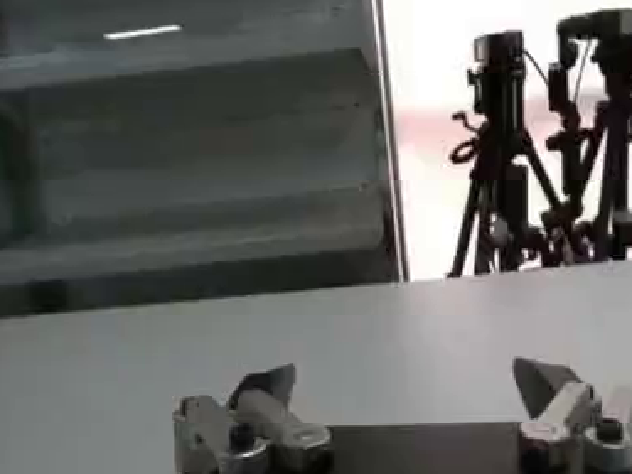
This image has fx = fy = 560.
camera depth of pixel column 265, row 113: 139.1 centimetres
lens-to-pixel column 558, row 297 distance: 48.1 centimetres
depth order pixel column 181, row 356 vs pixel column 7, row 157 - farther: Pixel column 7, row 157
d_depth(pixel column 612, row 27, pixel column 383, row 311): 52.8 centimetres
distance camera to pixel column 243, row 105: 139.4 centimetres
